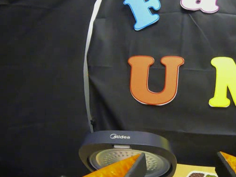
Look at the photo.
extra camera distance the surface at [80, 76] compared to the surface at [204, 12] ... 0.293 metres
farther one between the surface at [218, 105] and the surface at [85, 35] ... the surface at [85, 35]
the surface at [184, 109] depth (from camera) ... 0.688 metres
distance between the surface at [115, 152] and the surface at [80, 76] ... 0.707 metres
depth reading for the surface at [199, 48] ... 0.664 metres
